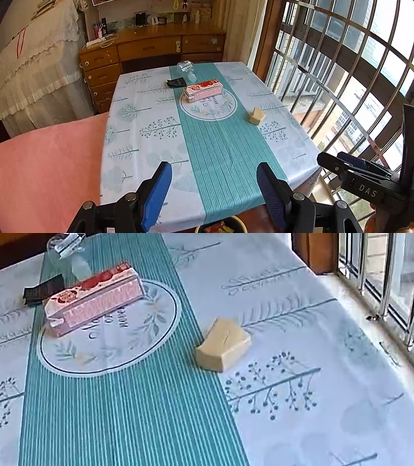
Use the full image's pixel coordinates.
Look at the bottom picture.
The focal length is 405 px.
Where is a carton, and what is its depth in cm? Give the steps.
Position in the image: (224, 343)
Endpoints: (205, 335), (239, 359)
Apparent span = √((239 − 205)² + (359 − 335)²) = 42 px
True span ≈ 4.4 cm
Depth = focal length × true span ÷ apparent span = 405 × 4.4 ÷ 42 = 42.4 cm
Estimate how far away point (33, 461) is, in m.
0.405
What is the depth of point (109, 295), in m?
0.519
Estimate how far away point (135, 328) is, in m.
0.503
